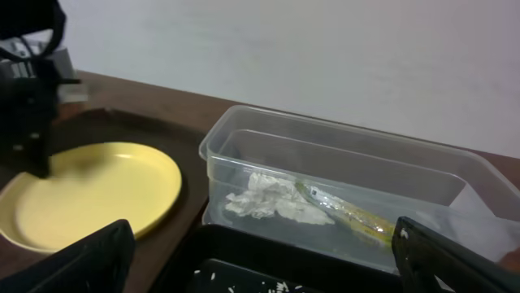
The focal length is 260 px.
### Quick one: is the yellow plate at (114, 181) leftward of the tool tip? Return a boolean.
True

### What translation of the gripper, in its own frame, lands the fingertips on the black tray at (253, 263)?
0.4 cm to the left, 14.0 cm down, 11.4 cm forward

### With 9 cm more along my pointing direction, would I still be short of the yellow plate at (114, 181)? Return a boolean.
True

